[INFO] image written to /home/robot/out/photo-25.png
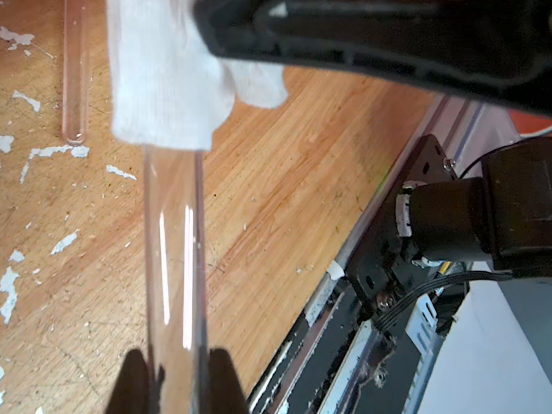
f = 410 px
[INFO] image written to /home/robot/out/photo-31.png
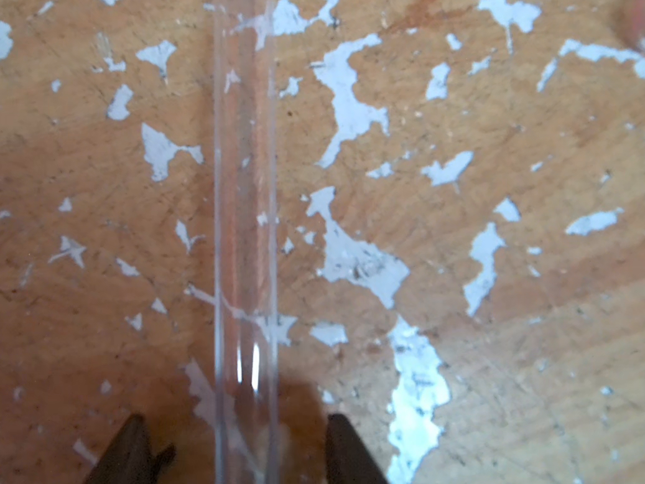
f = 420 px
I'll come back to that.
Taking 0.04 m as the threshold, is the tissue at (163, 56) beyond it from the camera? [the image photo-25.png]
yes
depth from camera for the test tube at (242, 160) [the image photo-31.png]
Around 0.099 m.
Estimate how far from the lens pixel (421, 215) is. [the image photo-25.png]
The depth is 0.390 m.
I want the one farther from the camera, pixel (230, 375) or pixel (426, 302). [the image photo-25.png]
I'd go with pixel (426, 302).
